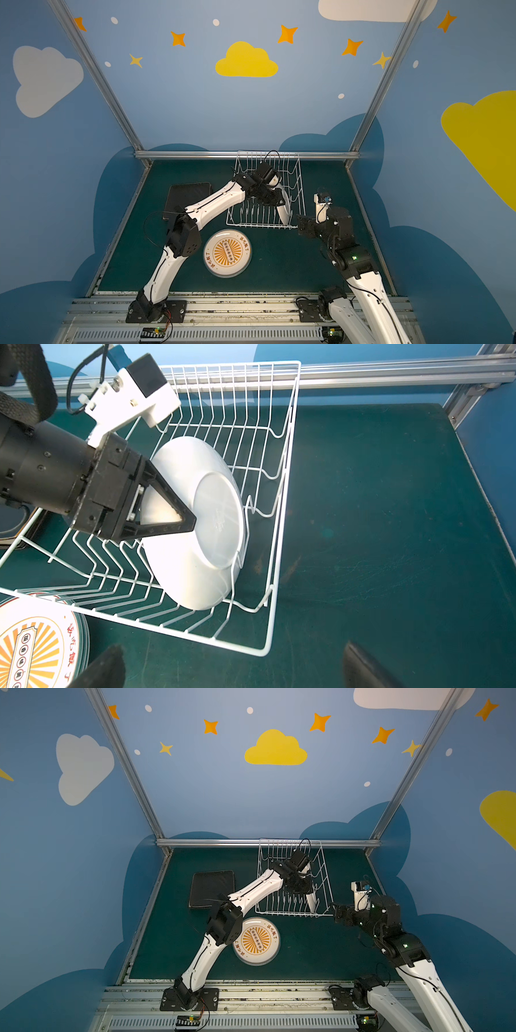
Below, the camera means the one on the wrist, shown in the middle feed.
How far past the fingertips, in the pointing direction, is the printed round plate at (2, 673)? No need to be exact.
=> Approx. 5 in.
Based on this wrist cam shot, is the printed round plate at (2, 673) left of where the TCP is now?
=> Yes.
